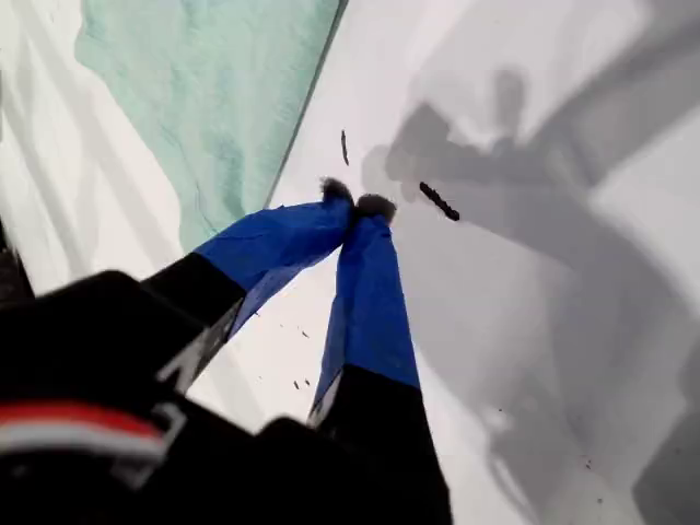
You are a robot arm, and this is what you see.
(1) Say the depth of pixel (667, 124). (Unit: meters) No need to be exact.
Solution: 0.12 meters
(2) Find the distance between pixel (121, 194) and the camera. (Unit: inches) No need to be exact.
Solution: 15 inches
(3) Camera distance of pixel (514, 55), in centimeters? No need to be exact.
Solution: 14 centimeters
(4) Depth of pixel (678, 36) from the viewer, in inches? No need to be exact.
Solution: 4 inches
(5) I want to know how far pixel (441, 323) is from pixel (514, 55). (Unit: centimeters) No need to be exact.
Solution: 9 centimeters
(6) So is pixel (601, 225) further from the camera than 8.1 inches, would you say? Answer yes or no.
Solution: no
